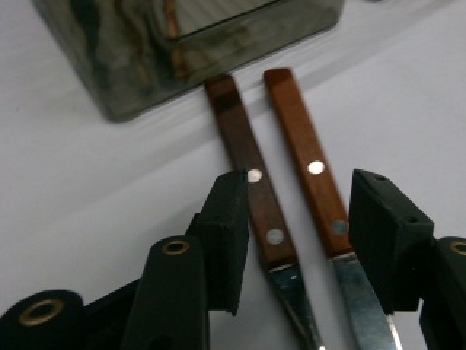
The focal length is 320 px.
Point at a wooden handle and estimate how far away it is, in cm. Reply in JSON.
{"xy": [329, 213], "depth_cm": 12.6}
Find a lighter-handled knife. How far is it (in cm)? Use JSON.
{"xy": [373, 330], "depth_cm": 11.4}
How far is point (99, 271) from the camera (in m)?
0.12
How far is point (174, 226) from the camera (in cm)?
12.9
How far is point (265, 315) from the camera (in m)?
0.12
